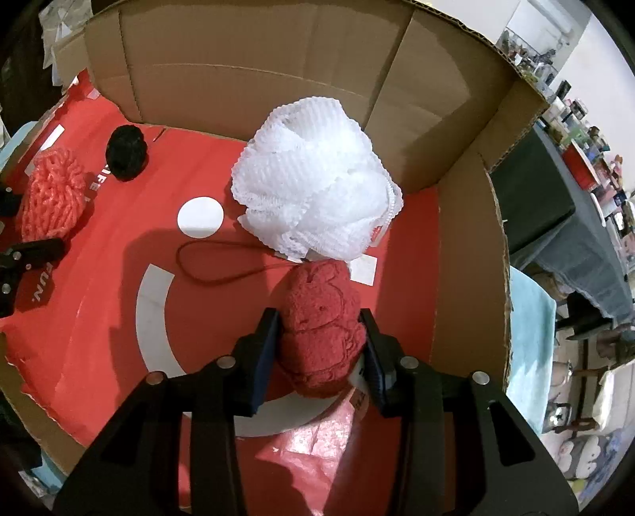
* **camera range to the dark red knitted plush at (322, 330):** 93 millimetres
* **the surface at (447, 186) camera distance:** 147 millimetres
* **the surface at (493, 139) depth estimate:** 101 millimetres
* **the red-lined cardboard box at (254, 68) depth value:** 120 millimetres
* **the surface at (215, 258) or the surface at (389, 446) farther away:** The surface at (215, 258)
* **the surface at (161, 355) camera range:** 106 millimetres
